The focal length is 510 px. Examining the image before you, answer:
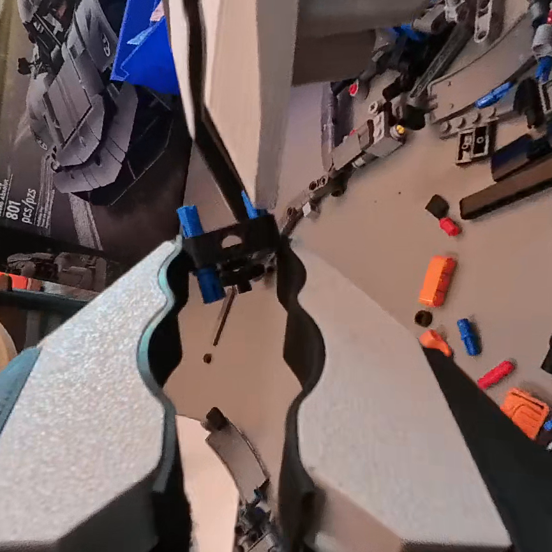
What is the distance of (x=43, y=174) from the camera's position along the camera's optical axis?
18.12 inches

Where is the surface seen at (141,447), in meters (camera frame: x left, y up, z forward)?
(0.020, -0.025, 0.072)

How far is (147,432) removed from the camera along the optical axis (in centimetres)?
7.5

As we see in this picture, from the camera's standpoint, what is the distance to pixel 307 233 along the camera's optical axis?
1.119ft

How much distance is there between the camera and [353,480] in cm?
7.0

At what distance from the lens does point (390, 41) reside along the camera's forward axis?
0.29m

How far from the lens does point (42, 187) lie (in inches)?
18.06

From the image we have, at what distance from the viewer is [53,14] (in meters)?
0.48

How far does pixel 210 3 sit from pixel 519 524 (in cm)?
11.4

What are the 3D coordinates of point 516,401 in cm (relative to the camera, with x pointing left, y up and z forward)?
(-8.7, -4.7, 19.7)

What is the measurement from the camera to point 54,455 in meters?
0.07

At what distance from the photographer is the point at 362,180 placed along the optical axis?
30.8cm

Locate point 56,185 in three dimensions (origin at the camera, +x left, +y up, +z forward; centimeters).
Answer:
(20.8, 8.3, 46.6)
